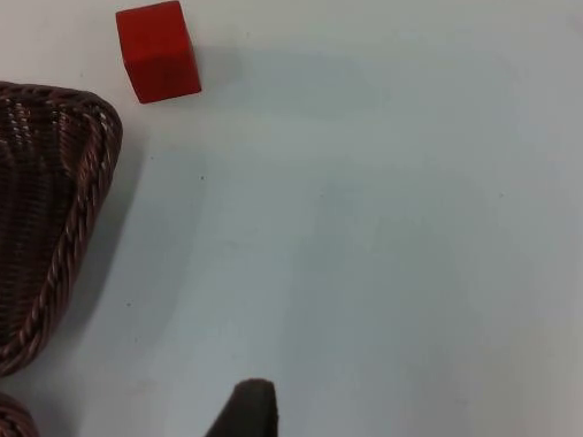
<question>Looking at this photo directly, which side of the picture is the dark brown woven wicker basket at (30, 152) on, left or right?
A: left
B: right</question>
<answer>A</answer>
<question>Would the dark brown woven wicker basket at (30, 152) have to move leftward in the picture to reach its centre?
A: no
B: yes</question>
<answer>A</answer>
